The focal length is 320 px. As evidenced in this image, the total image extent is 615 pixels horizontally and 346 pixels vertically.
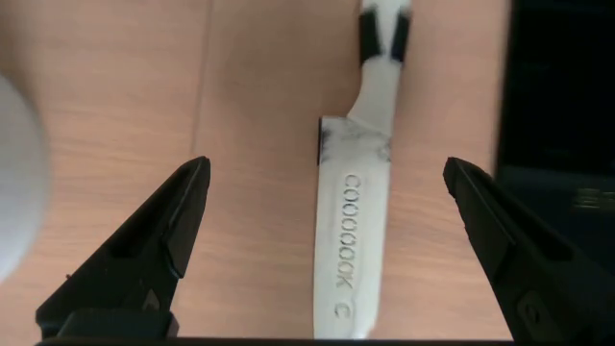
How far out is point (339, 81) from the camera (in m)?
0.230

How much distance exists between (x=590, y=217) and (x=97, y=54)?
1.255ft

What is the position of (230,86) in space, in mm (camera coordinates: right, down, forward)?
(-56, -64, 231)

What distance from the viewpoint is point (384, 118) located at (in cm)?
21.5

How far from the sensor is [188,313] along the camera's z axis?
0.225 meters

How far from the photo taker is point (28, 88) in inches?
8.86

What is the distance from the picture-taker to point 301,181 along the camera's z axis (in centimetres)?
22.8

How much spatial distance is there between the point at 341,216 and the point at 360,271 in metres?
0.039

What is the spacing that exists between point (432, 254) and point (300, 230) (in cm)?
9.8

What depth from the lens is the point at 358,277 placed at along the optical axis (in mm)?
212

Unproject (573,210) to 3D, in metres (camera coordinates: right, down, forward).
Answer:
(0.196, 0.027, 0.226)

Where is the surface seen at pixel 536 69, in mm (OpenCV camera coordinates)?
(170, -76, 227)

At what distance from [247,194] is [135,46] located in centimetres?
13.8

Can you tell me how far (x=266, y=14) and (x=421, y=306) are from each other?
244 mm

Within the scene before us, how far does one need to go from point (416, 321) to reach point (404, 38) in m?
0.203

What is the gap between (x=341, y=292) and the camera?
0.700 feet

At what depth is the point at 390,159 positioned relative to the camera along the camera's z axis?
0.745ft

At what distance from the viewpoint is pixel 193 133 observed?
0.229 m
